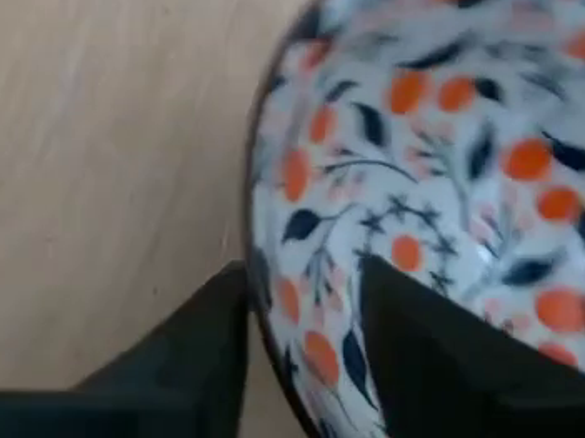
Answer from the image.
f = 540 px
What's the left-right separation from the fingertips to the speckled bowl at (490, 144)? Right 4.9 centimeters.
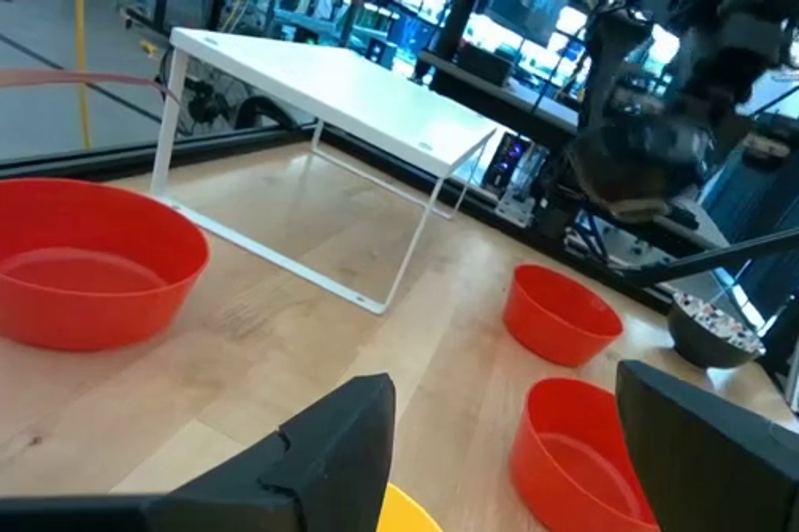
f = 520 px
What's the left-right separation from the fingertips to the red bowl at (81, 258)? Left 24.4 centimeters.
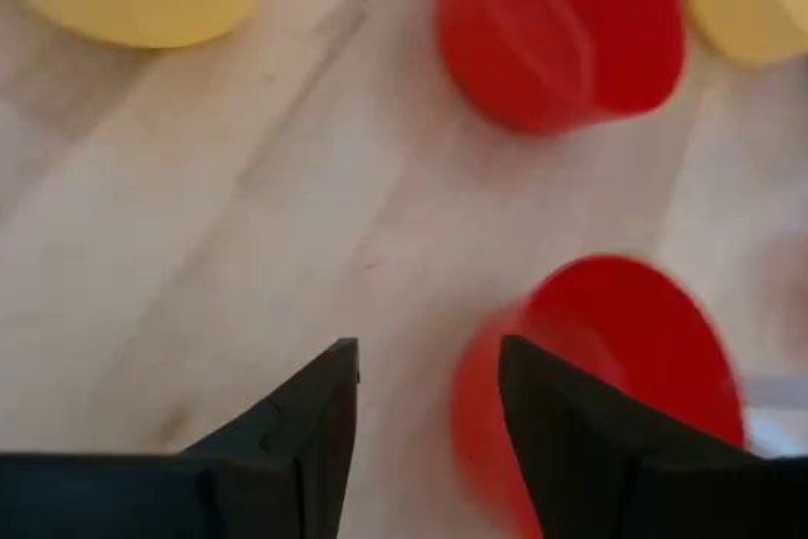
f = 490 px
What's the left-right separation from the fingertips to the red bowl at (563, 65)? Right 8.3 centimeters.
